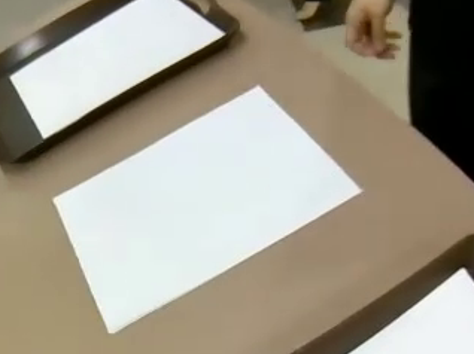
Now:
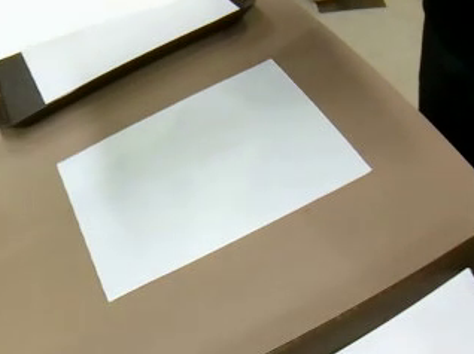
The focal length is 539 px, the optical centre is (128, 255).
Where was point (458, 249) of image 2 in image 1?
[451, 250]
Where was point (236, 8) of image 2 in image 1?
[222, 33]
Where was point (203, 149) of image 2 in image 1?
[199, 173]
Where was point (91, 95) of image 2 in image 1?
[86, 129]
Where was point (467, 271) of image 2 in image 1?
[462, 271]
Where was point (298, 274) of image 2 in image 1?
[298, 287]
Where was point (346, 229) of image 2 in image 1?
[342, 241]
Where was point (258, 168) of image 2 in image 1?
[253, 188]
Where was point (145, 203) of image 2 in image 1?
[146, 228]
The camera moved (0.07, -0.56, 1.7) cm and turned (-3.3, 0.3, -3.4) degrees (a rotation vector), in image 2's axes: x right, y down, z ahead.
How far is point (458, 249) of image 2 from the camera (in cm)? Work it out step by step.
Same point in image 1: (451, 250)
Lens distortion: too large to triangulate
Estimated depth: about 40.4 cm
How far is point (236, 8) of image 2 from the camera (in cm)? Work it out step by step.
Same point in image 1: (222, 33)
Lens distortion: too large to triangulate
Estimated depth: about 67.8 cm
